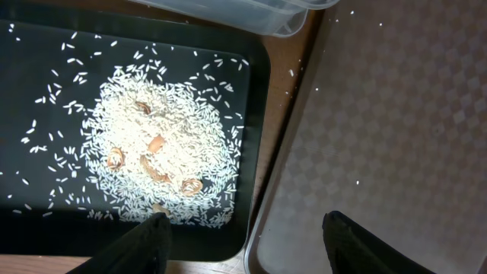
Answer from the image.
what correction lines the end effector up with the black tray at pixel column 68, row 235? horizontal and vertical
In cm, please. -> Left 15.8 cm / down 10.4 cm.
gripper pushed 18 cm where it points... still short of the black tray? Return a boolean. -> False
